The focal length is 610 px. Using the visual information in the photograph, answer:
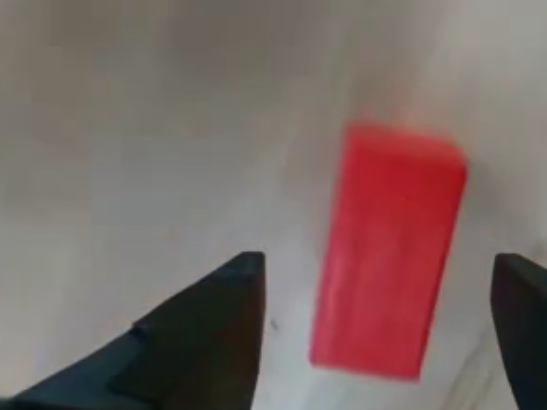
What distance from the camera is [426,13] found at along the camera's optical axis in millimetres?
155

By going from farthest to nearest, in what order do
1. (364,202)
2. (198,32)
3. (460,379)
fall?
(460,379), (198,32), (364,202)

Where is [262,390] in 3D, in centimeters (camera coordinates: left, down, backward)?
(0.3, 5.8, -19.4)

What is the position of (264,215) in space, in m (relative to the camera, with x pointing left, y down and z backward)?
(0.002, 0.003, -0.177)

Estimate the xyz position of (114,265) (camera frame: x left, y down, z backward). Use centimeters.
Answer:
(4.7, 1.8, -18.7)

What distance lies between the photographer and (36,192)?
0.602 ft

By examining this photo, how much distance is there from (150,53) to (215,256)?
0.06 m

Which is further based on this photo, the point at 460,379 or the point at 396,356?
the point at 460,379

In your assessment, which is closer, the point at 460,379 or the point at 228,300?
the point at 228,300

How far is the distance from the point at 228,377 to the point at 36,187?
124 millimetres

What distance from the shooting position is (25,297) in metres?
0.19

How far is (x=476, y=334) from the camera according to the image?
0.18 meters

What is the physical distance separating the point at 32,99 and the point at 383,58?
99 mm

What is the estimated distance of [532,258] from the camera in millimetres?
170

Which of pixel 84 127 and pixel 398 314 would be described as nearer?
pixel 398 314

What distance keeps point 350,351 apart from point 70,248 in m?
0.09

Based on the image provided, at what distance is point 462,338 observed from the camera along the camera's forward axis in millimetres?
181

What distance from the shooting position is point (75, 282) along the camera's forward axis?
0.624 ft

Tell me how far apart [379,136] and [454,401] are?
90 mm

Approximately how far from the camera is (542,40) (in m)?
0.15

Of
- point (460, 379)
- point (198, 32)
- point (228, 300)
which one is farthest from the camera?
point (460, 379)

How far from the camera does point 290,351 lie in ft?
0.62

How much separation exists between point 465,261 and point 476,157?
3.1 centimetres
